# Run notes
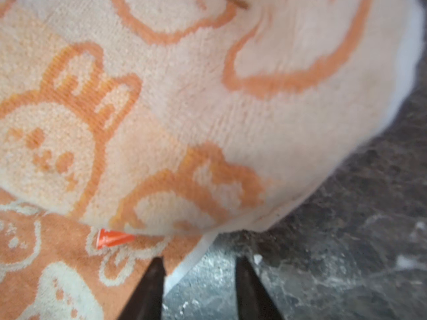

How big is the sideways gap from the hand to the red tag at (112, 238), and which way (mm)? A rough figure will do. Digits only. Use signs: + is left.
+45
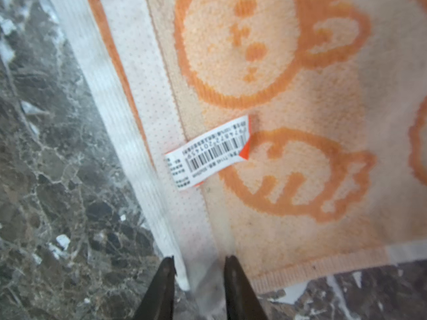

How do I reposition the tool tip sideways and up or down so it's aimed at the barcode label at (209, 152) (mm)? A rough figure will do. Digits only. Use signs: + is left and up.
[-6, +42]
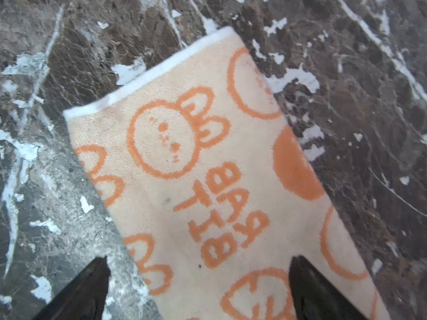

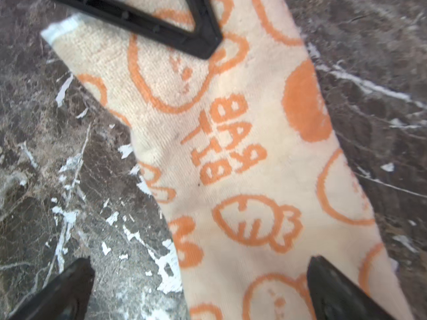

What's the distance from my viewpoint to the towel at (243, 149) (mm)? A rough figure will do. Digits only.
141
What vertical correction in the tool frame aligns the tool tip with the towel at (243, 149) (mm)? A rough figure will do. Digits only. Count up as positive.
+20
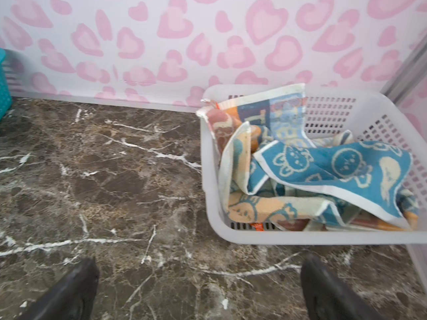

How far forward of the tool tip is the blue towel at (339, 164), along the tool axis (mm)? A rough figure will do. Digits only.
277
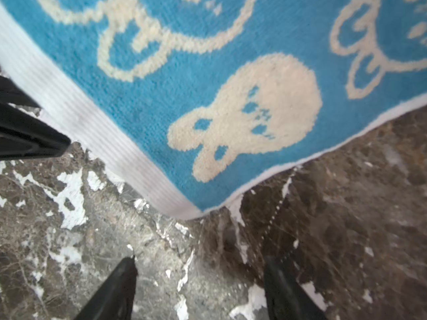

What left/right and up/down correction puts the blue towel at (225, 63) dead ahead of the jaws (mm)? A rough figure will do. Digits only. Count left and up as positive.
[-12, +74]
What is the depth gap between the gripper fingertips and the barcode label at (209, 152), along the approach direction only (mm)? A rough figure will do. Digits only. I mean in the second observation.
19
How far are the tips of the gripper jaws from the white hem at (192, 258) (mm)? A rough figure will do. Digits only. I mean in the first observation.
28
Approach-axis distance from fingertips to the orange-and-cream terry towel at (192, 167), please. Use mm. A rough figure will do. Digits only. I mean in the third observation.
64
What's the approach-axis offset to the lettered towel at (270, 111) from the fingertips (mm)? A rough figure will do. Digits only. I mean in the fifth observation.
340
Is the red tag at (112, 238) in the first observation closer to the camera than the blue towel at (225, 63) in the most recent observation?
No
